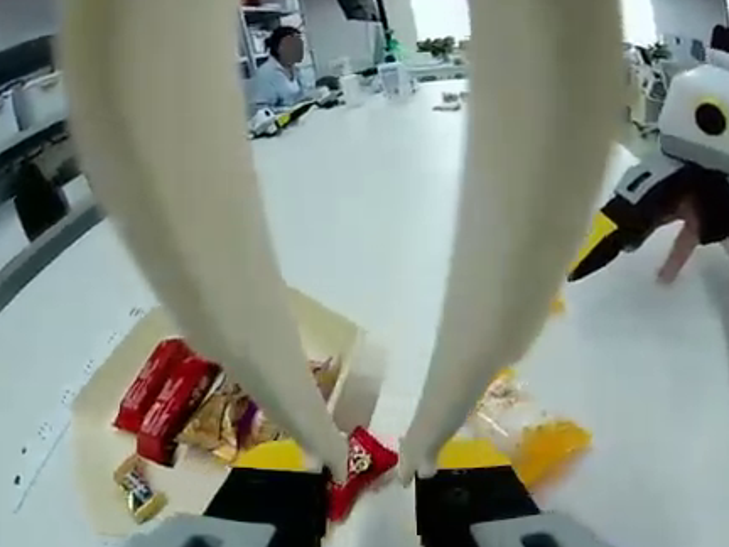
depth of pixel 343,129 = 0.849 m.
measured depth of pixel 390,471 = 0.154 m.
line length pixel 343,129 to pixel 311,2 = 4.157 m.
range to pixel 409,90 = 1.085 m.
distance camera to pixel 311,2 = 3.552 m.
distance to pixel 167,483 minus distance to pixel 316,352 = -0.075 m.
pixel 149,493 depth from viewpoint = 0.143 m.
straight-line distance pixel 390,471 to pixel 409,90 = 1.181 m.
